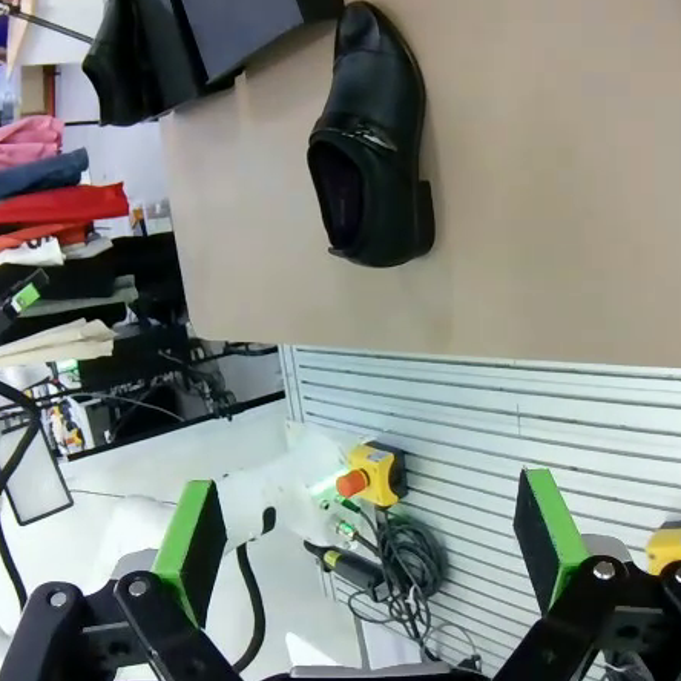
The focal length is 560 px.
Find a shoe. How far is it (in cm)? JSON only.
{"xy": [365, 140], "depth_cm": 46.5}
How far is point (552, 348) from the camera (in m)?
0.460
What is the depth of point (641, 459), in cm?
54.4
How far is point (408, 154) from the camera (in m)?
0.480
